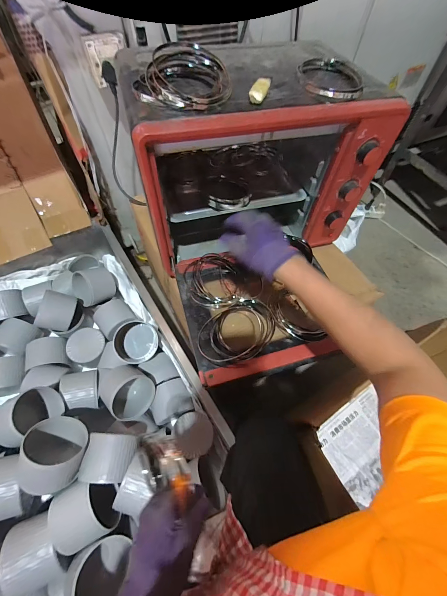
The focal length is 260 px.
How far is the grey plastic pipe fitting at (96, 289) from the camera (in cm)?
79.9
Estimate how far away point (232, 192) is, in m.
0.550
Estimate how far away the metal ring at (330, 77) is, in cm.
41.6
